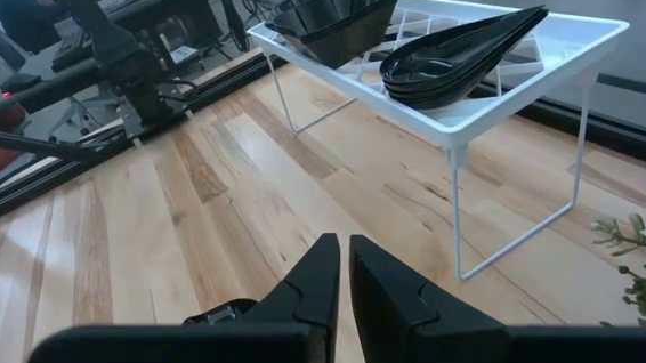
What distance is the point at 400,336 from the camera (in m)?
0.06

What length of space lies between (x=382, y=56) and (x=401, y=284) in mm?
312

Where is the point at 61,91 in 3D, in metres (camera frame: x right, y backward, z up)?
(-0.748, -1.019, 0.256)

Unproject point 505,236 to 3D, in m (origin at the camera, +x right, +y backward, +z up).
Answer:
(0.152, -0.313, -0.046)

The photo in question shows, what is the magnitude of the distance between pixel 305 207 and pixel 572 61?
10.33 inches

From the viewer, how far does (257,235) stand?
38.7 cm

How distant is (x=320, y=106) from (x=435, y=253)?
317 millimetres

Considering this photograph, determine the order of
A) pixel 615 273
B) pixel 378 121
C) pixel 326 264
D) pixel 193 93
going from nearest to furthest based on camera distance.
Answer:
pixel 326 264 → pixel 615 273 → pixel 378 121 → pixel 193 93

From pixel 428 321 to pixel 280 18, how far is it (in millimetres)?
328

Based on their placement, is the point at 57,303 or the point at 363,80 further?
the point at 57,303

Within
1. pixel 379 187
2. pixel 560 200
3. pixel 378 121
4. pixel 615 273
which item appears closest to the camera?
pixel 615 273

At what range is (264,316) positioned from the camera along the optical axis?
60 mm

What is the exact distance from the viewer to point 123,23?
1.12 metres

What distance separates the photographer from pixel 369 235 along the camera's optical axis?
347 millimetres

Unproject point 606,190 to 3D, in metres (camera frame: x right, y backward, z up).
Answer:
(0.241, -0.322, -0.007)

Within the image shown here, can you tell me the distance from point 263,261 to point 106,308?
7.02 inches

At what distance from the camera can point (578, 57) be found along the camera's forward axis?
0.22 meters

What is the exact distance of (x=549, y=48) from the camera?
247 mm

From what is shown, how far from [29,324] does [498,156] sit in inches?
21.20

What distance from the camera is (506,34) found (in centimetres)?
23.1

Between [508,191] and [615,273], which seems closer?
[615,273]

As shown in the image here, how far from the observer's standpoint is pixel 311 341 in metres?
0.04

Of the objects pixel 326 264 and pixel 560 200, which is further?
pixel 560 200
